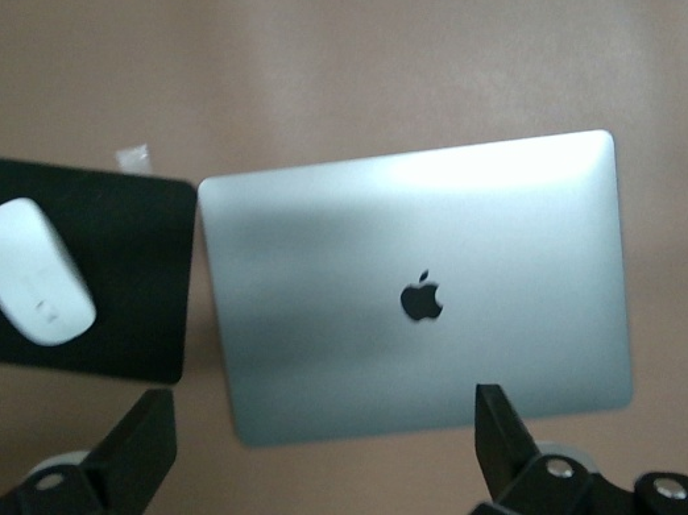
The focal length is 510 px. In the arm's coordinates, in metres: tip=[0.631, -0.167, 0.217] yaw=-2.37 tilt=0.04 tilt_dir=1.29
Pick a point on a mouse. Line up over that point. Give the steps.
Mouse: pixel (33, 270)
Spot straight below the gripper: (355, 257)
Error right in the picture ≈ -0.233 m
Error up in the picture ≈ -0.003 m
Picture right, in the arm's axes = (cos(yaw), sin(yaw)) = (cos(-2.37), sin(-2.37)) = (-0.717, -0.697)
Picture up, in the arm's axes = (-sin(yaw), cos(yaw)) = (0.697, -0.717)
Move = error right × picture right + error up × picture up = -0.233 × (-0.717, -0.697) + (-0.003) × (0.697, -0.717) = (0.165, 0.165) m
New position = tip + move = (0.631, -0.167) + (0.165, 0.165) = (0.796, -0.002) m
Length of the move = √(0.165² + 0.165²) = 0.233 m
Lined up already (within 0.02 m)? 0.233 ≥ 0.02, so no
